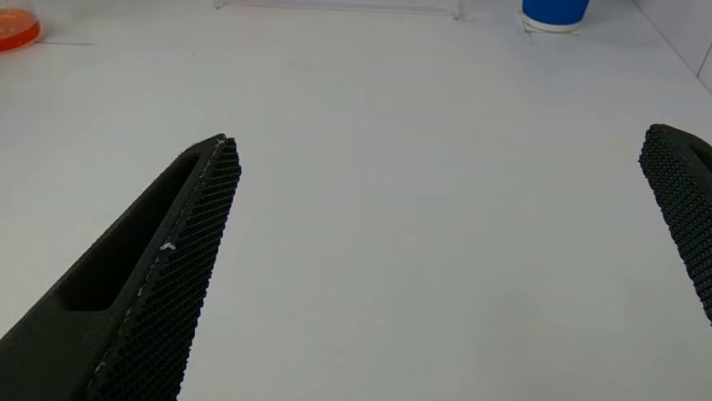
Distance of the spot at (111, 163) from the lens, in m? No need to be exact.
roughly 0.34m
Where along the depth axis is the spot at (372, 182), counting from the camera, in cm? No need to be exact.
roughly 33cm
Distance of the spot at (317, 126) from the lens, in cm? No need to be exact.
roughly 37cm
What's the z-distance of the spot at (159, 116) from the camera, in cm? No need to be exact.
roughly 38cm
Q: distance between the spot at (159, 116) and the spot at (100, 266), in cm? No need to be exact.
roughly 31cm
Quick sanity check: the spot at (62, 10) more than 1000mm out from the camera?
no
